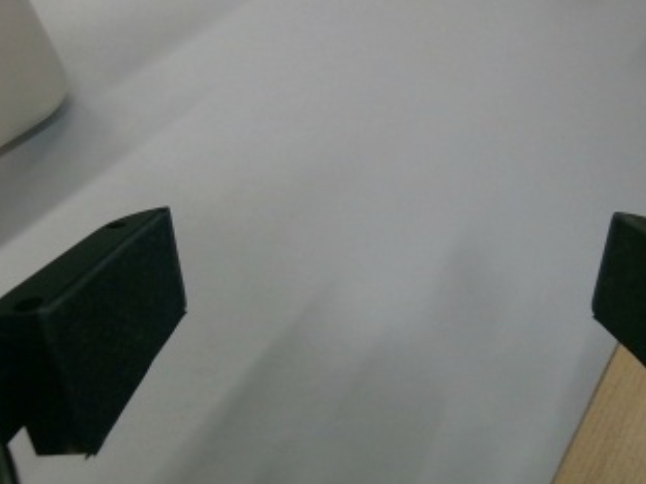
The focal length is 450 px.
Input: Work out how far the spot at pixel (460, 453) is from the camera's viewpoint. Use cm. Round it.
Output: 12 centimeters.
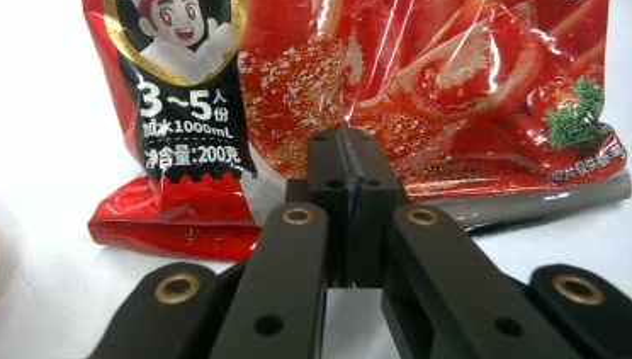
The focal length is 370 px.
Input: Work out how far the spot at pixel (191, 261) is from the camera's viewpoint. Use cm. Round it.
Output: 10 centimeters.
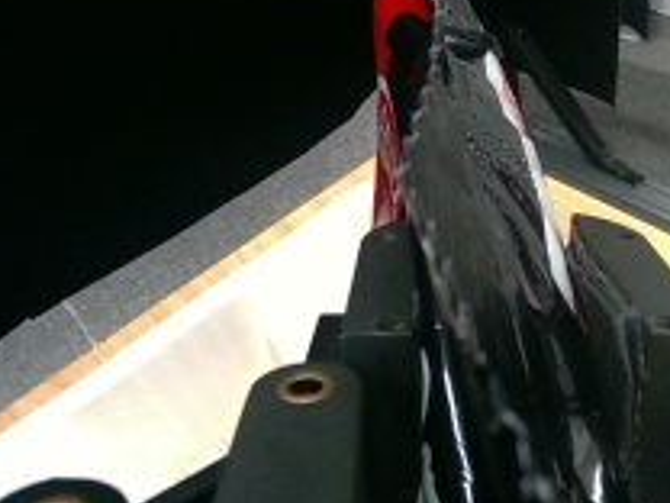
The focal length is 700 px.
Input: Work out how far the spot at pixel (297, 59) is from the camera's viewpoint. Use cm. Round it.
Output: 151 centimeters.
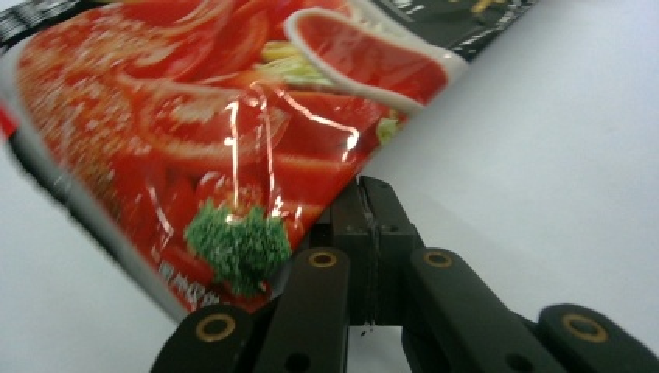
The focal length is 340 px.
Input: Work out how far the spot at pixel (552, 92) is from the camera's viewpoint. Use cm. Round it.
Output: 12 centimeters.
